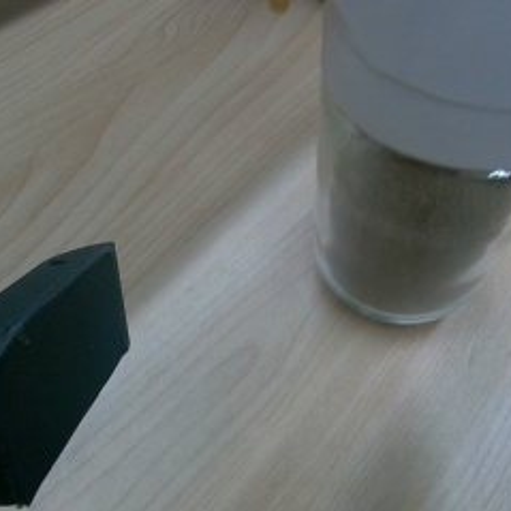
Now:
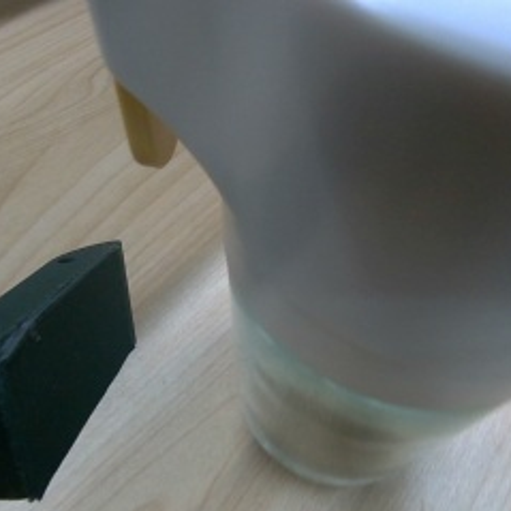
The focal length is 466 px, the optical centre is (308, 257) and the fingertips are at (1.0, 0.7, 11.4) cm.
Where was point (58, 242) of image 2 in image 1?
[152, 158]
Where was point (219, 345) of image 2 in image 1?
[298, 227]
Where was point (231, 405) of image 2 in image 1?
[309, 274]
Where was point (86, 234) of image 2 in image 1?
[174, 151]
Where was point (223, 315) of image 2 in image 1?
[304, 201]
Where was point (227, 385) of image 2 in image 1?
[305, 260]
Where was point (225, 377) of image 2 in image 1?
[303, 254]
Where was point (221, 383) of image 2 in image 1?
[299, 259]
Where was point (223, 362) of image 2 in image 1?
[297, 243]
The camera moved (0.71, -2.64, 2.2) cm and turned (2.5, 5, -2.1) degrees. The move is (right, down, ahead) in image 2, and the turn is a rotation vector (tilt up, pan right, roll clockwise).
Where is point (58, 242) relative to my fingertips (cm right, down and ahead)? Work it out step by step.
Match in image 1: (152, 158)
Lens distortion: small
With the camera's turn undone = (152, 158) rotated by (-2.5, -5, 2.1) degrees = (110, 170)
Disparity in y = 170 - 242 = -72 px
Pixels from centre = 170 - 257 = -87 px
Depth = (focal length * move down - pixels from centre * move ahead) / disparity = (466 * (-2.64) - (-87) * 2.2) / (-72) = (-1230.24 - (-191.4)) / (-72) = -1038.84 / (-72) = 14.4 cm
Right of the camera = (x - centre x) * depth / focal length = (58 - 308) * 14.4 / 466 = -7.7 cm
Down from the camera = (y - centre y) * depth / focal length = (242 - 257) * 14.4 / 466 = -0.5 cm
Offset = (right, down, depth) - fingertips = (-7.7, -0.5, 14.4) - (1.0, 0.7, 11.4) = (-8.7, -1.2, 3.0) cm
Would the fingertips close on that exact spot? no
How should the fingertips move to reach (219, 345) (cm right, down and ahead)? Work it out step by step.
Match in image 1: (298, 227)
Lens distortion: small
With the camera's turn undone = (298, 227) rotated by (-2.5, -5, 2.1) degrees = (258, 246)
Disparity in y = 246 - 345 = -99 px
Pixels from centre = 246 - 257 = -11 px
Depth = (focal length * move down - pixels from centre * move ahead) / disparity = (466 * (-2.64) - (-11) * 2.2) / (-99) = (-1230.24 - (-24.2)) / (-99) = -1206.04 / (-99) = 12.2 cm
Right of the camera = (x - centre x) * depth / focal length = (219 - 308) * 12.2 / 466 = -2.3 cm
Down from the camera = (y - centre y) * depth / focal length = (345 - 257) * 12.2 / 466 = 2.3 cm
Offset = (right, down, depth) - fingertips = (-2.3, 2.3, 12.2) - (1.0, 0.7, 11.4) = (-3.3, 1.6, 0.8) cm
Would the fingertips close on that exact spot? maybe
